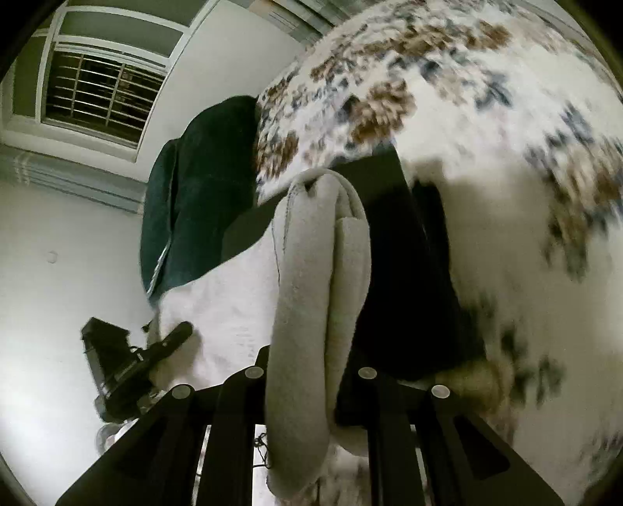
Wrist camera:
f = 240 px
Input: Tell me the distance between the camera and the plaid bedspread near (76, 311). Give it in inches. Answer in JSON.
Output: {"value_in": null}
Input: Find the floral bedspread. Give the pixel, then the depth in inches. Answer in JSON.
Output: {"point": [487, 128], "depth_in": 6.4}
Input: Give me the range from the camera to the spot at pixel (419, 148). Give it in inches. Answer in JSON.
Output: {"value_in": 9.0}
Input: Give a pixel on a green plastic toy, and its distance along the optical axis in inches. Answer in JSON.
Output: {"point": null, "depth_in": null}
